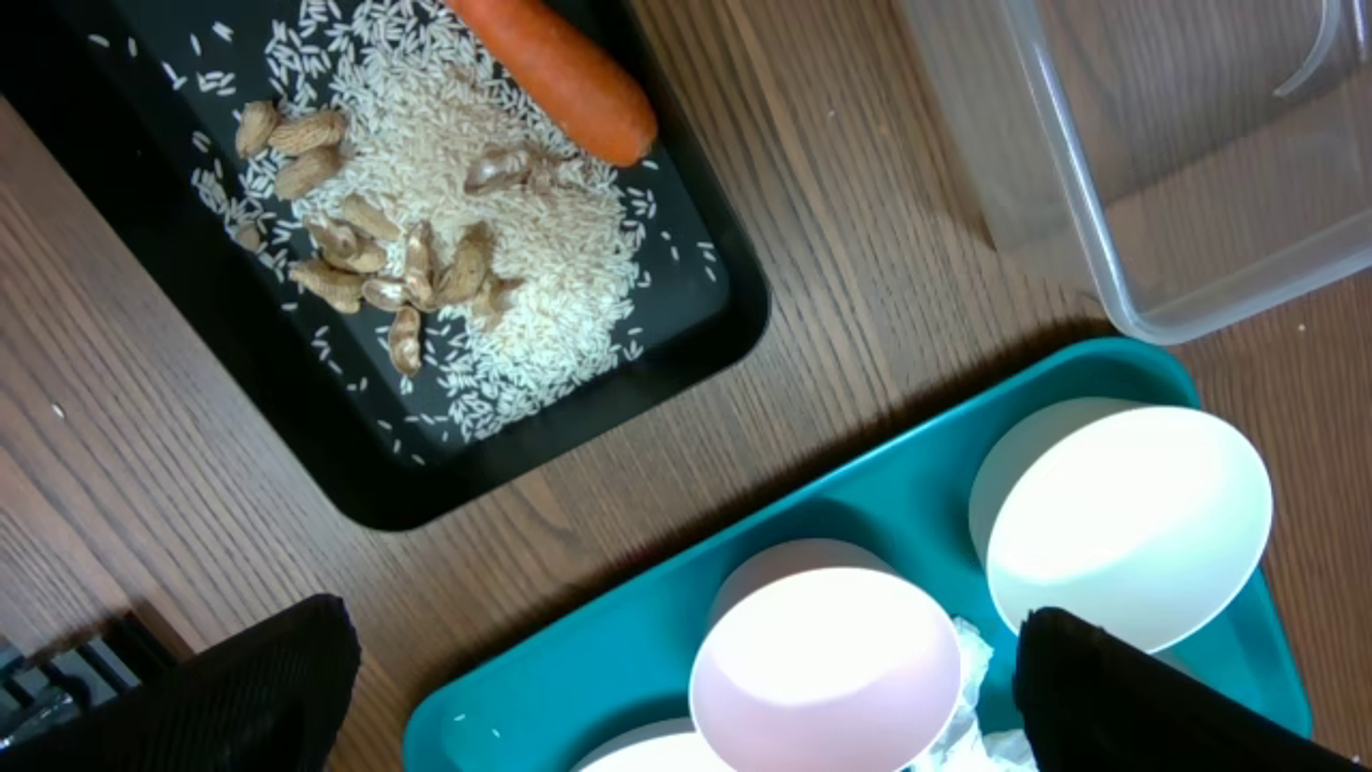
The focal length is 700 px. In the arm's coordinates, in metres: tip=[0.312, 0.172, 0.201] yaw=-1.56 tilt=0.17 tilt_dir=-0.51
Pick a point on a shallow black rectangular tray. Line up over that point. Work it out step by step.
Shallow black rectangular tray: at (708, 303)
Spot straight below the gripper: (645, 317)
Error right in the image ≈ 0.026 m
Error up in the image ≈ 0.005 m
Image right, in the arm's axes = (cos(yaw), sin(yaw)) = (cos(-1.56), sin(-1.56)) = (0.011, -1.000)
Image up, in the arm's axes = (-sin(yaw), cos(yaw)) = (1.000, 0.011)
Move = error right * image right + error up * image up = 0.026 * (0.011, -1.000) + 0.005 * (1.000, 0.011) = (0.005, -0.026) m
New position = tip + move = (0.312, 0.172) + (0.005, -0.026) = (0.317, 0.146) m
Length of the move = sqrt(0.005^2 + (-0.026)^2) = 0.026 m
Already lined up (within 0.02 m)? 0.026 >= 0.02, so no
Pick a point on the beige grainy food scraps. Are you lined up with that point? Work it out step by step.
Beige grainy food scraps: at (410, 239)
Spot straight below the gripper: (645, 317)
Error right in the image ≈ -0.091 m
Error up in the image ≈ 0.033 m
Image right, in the arm's axes = (cos(yaw), sin(yaw)) = (cos(-1.56), sin(-1.56)) = (0.011, -1.000)
Image up, in the arm's axes = (-sin(yaw), cos(yaw)) = (1.000, 0.011)
Move = error right * image right + error up * image up = -0.091 * (0.011, -1.000) + 0.033 * (1.000, 0.011) = (0.032, 0.091) m
New position = tip + move = (0.312, 0.172) + (0.032, 0.091) = (0.344, 0.263) m
Length of the move = sqrt(0.032^2 + 0.091^2) = 0.096 m
Lined up (within 0.02 m)? 0.096 >= 0.02, so no
